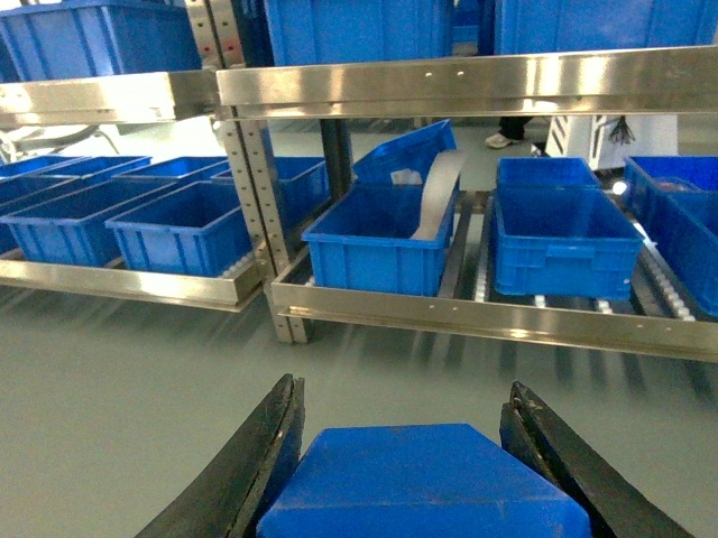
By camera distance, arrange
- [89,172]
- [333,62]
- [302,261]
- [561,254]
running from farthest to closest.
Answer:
1. [89,172]
2. [302,261]
3. [561,254]
4. [333,62]

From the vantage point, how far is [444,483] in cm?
7.1

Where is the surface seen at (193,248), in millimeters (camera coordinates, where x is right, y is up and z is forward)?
(-506, 96, 1311)

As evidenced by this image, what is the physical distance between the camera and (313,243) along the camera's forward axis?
1.160m

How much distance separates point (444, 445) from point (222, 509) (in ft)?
0.134

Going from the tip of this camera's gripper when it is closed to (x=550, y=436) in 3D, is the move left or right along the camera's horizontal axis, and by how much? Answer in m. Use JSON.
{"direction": "right", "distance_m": 0.023}

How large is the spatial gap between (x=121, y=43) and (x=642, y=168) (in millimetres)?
1720

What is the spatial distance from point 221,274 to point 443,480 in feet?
4.499

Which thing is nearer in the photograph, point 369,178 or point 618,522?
point 618,522

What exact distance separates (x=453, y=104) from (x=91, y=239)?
4.023ft

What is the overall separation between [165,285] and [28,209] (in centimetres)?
67.7

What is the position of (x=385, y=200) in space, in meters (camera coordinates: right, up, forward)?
(0.060, 0.280, 1.559)

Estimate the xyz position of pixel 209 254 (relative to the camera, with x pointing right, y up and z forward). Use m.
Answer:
(-0.460, 0.076, 1.311)

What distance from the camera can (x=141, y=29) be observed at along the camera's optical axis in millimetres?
1038

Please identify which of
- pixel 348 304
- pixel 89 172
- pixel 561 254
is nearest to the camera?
pixel 561 254

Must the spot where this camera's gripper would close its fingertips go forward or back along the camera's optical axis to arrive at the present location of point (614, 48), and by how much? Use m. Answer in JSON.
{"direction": "forward", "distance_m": 0.658}

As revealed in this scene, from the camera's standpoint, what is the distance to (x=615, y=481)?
6.8 centimetres

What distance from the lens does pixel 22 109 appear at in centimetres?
113.7

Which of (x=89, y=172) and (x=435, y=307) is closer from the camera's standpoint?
(x=435, y=307)

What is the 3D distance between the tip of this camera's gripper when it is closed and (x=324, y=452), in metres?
0.024

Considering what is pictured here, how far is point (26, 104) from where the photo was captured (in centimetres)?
112.7

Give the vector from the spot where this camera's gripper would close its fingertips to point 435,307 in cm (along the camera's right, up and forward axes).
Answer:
(16.1, -4.5, 103.7)

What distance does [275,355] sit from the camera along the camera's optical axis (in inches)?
61.82

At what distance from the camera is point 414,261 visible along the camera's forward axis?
110.7 cm

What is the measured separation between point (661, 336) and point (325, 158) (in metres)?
1.323

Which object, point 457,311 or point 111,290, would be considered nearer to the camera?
point 457,311

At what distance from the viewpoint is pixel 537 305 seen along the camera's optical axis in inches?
44.10
